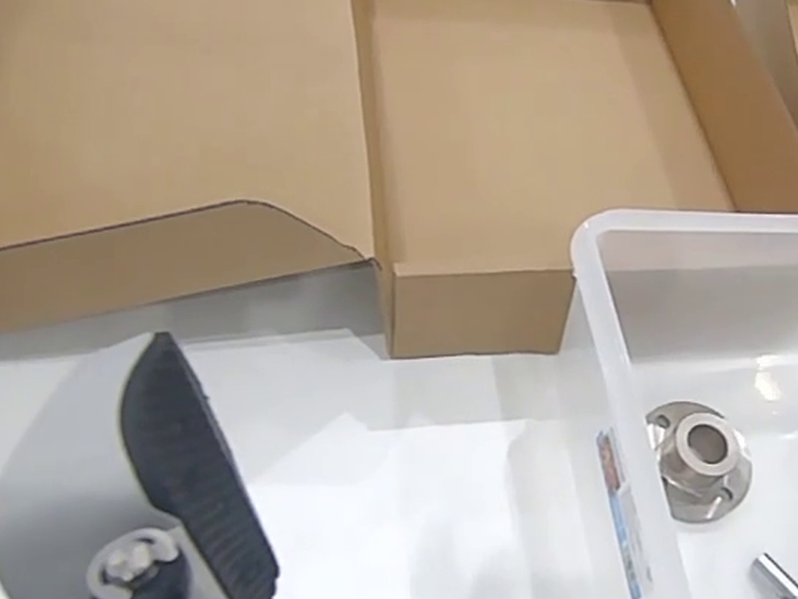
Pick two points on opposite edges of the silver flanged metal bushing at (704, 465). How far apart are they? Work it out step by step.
Actual span ≈ 5.4 cm
Opposite edges: (689, 402), (718, 521)
Span in pixels = sqrt((718 - 689)^2 + (521 - 402)^2) = 122 px
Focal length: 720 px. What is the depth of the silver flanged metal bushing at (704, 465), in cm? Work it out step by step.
Distance from the camera = focal length * actual span / span in pixels = 720 * 5.4 / 122 = 31.9 cm
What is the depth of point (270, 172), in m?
0.30
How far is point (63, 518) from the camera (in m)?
0.08
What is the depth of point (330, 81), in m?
0.32
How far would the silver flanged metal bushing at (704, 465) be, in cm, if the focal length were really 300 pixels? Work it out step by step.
Distance from the camera = focal length * actual span / span in pixels = 300 * 5.4 / 122 = 13.3 cm
